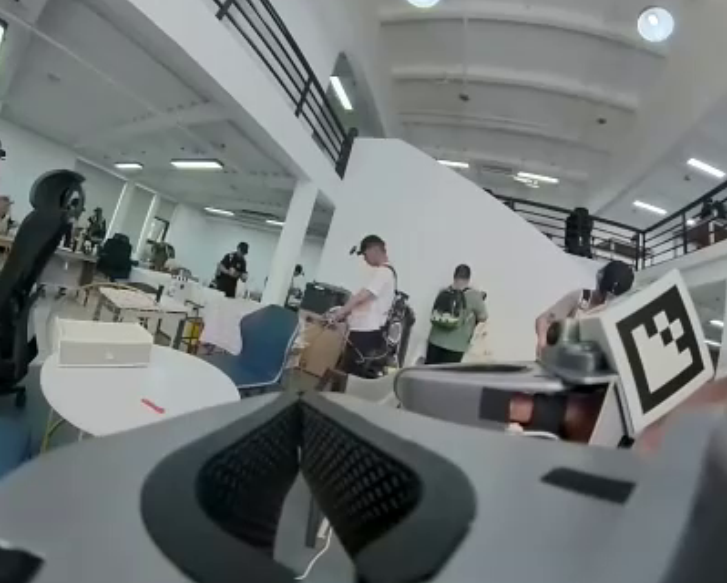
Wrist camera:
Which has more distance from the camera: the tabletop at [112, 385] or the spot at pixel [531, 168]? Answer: spot at pixel [531, 168]
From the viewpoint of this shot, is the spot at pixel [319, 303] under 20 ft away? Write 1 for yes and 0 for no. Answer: 1
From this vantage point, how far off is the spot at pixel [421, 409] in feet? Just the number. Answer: 0.5
